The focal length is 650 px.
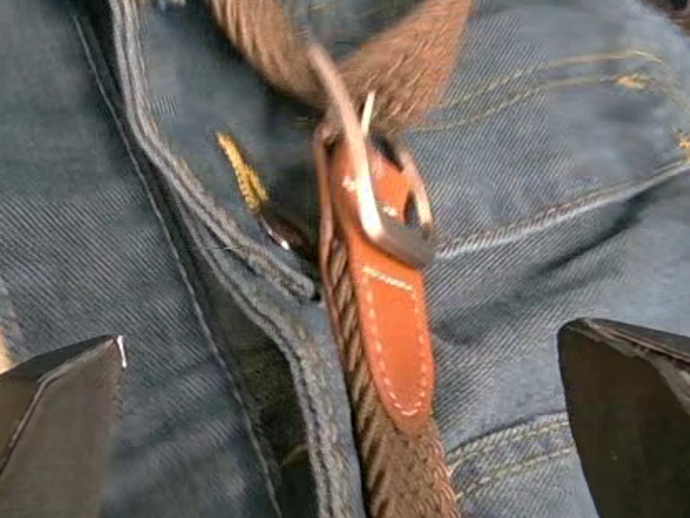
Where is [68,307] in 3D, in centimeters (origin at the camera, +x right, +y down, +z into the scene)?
(-5.6, 1.0, 12.9)

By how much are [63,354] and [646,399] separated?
7.4 cm

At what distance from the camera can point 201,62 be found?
0.492ft

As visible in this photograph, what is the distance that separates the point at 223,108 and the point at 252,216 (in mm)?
34

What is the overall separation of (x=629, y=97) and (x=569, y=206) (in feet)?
0.147

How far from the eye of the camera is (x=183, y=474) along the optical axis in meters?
0.118

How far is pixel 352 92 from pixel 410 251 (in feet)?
0.120

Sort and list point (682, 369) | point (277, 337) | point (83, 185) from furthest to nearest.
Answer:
point (83, 185), point (277, 337), point (682, 369)

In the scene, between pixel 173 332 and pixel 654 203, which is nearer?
pixel 173 332

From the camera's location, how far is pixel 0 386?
0.239 ft

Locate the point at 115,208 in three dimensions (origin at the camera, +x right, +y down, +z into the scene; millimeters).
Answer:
(-49, -11, 139)

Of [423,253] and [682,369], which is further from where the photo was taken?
[423,253]

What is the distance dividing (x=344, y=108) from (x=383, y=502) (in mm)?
68

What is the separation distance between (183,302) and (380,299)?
0.145 ft

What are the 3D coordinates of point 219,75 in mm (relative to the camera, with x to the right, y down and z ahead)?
(-29, -42, 151)

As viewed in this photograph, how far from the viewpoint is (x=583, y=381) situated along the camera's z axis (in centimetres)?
9.5

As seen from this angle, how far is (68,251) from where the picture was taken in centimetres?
13.4

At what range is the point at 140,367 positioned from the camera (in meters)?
0.125

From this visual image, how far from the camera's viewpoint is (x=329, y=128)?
0.121m

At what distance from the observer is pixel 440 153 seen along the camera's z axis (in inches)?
6.28

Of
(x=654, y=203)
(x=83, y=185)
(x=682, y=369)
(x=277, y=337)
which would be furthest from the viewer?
(x=654, y=203)

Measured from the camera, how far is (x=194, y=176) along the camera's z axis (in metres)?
0.131
